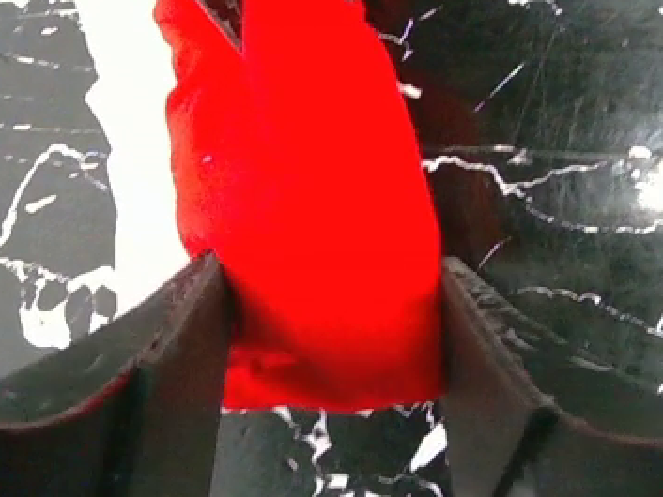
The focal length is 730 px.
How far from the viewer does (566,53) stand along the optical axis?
158 mm

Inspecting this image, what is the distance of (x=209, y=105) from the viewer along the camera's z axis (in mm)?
128

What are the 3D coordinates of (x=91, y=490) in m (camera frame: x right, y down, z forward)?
(-0.022, 0.022, 0.068)

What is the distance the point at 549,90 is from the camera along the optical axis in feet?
0.53

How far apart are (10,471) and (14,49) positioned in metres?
0.20

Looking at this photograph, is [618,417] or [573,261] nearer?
[618,417]

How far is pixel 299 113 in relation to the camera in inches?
4.70

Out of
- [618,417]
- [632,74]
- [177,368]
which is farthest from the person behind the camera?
[632,74]

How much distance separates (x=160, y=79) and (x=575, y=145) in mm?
112

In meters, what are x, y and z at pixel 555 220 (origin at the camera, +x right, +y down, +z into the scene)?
(0.049, -0.006, 0.160)

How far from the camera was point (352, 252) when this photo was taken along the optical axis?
12.0cm

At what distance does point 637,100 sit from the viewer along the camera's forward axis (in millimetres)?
153

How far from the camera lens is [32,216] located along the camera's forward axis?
21.7 cm

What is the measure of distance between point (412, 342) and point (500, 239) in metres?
0.05

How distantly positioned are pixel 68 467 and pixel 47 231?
166 millimetres

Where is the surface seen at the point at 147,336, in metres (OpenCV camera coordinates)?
(-0.024, 0.011, 0.099)

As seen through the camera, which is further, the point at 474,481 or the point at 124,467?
the point at 474,481

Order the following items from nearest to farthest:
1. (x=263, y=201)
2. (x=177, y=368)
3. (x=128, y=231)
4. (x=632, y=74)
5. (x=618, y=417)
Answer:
(x=618, y=417), (x=177, y=368), (x=263, y=201), (x=632, y=74), (x=128, y=231)

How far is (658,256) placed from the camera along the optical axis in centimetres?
15.2

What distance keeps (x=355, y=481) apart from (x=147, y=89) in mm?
117

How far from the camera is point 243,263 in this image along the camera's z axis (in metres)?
0.13

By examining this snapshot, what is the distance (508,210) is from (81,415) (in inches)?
4.58

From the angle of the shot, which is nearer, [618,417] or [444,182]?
[618,417]
